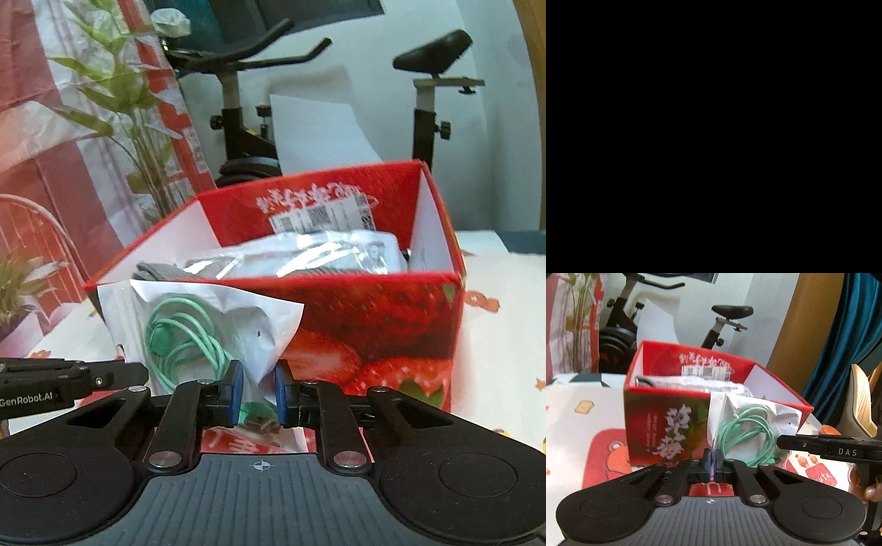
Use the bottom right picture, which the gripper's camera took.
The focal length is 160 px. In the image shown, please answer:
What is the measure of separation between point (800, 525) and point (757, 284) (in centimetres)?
127.5

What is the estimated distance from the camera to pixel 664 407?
0.156m

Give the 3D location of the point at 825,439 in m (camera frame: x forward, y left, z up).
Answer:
(0.133, -0.116, -0.030)

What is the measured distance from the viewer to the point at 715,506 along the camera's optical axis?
5.3cm

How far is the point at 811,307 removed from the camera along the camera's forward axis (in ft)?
1.830

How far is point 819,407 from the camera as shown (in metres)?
0.770

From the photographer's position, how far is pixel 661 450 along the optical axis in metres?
0.192

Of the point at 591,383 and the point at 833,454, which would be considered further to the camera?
the point at 591,383

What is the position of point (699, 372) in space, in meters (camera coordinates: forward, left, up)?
(0.381, 0.034, 0.090)

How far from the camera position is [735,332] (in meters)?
1.130

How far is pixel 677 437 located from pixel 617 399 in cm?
21.8

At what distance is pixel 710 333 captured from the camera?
846 millimetres

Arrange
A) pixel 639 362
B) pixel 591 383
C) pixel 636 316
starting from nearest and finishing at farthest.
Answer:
pixel 639 362 < pixel 591 383 < pixel 636 316

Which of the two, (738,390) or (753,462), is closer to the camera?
(753,462)

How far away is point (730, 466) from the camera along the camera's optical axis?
0.328 ft

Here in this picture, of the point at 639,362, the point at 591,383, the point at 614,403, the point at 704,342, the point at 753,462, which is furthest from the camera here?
the point at 704,342

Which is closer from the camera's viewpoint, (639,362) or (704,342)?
(639,362)

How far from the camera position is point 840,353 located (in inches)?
25.31

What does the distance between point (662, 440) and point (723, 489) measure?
116mm

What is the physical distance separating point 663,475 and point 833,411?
0.841 metres

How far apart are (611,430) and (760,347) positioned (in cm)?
85.3

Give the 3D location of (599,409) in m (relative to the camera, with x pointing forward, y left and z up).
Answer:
(0.264, 0.235, 0.003)

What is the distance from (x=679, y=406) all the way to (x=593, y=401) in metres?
0.257
